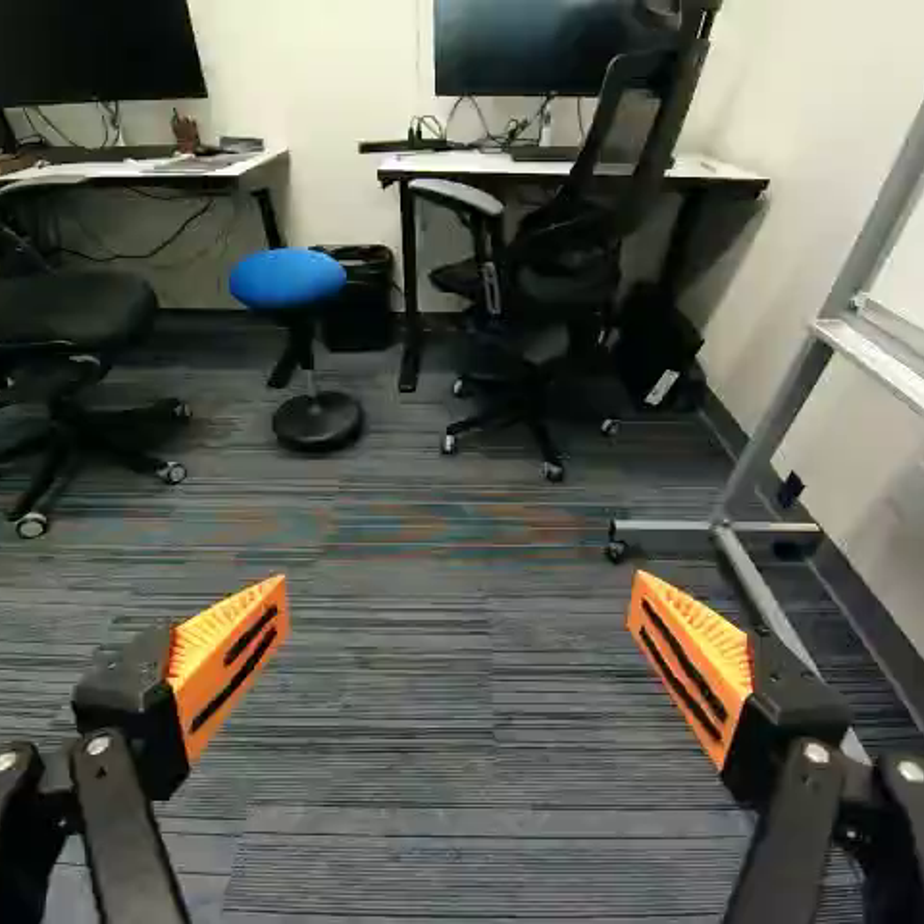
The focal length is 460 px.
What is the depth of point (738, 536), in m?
1.221
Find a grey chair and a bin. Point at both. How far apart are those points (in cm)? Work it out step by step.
Grey chair: pixel (29, 308), depth ≈ 116.4 cm
Bin: pixel (359, 297), depth ≈ 203.0 cm
Offset in the image plane ≈ 77.4 cm
Depth offset = 203.0 − 116.4 = 86.6 cm
Total distance = √(offset in the image plane² + depth offset²) = √(77.4² + 86.6²) = 116.1 cm
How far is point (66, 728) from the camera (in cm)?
93.0
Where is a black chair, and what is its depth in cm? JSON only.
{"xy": [528, 268], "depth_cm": 121.1}
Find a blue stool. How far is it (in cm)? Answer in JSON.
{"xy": [285, 280], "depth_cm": 121.5}
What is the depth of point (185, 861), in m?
0.775
